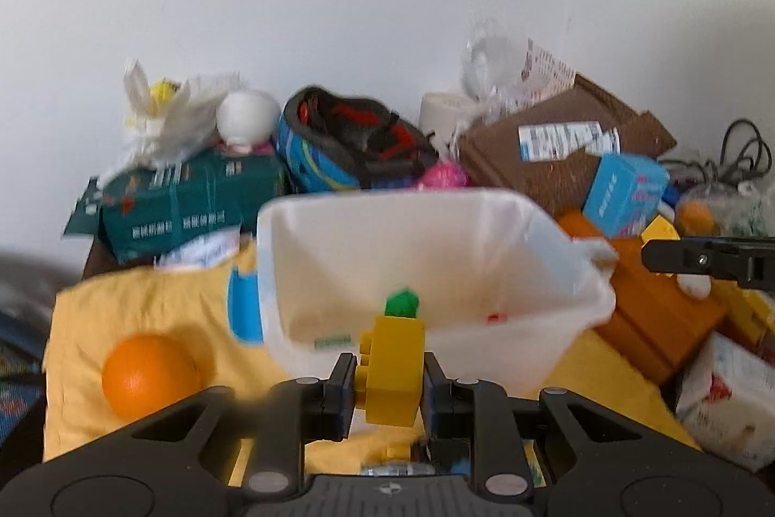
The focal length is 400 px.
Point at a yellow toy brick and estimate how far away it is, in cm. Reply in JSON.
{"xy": [391, 366], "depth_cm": 13.3}
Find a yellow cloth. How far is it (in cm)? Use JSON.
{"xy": [89, 316], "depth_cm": 35.4}
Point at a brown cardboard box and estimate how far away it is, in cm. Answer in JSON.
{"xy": [548, 158], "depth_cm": 52.1}
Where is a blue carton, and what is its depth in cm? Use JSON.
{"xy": [624, 194], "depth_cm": 42.9}
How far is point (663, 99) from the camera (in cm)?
57.7
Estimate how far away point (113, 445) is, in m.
0.061
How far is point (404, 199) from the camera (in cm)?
38.6
